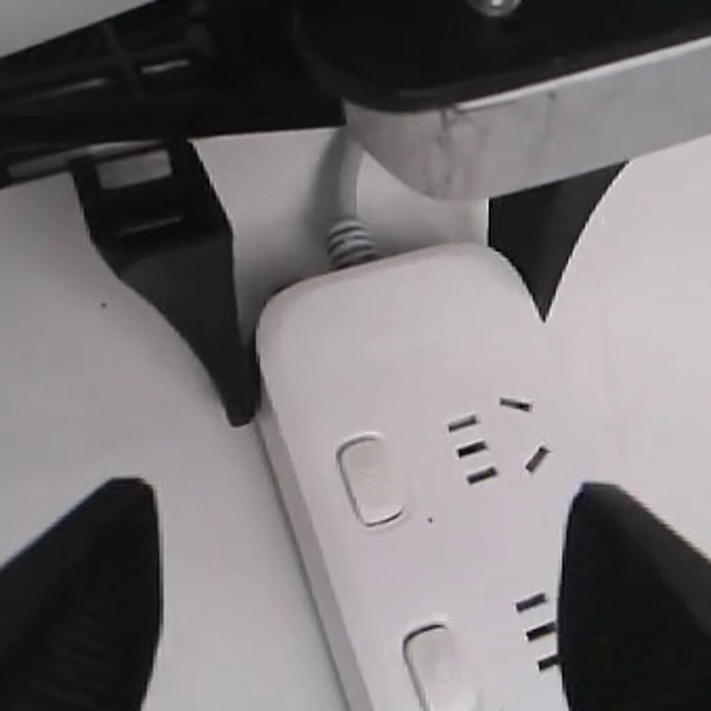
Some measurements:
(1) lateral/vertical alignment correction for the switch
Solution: 1.8 centimetres to the right, then 7.2 centimetres down
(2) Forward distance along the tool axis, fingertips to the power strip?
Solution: 11.8 centimetres
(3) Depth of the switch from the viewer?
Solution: 21.8 centimetres
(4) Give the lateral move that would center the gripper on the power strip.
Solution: 1.0 centimetres to the right
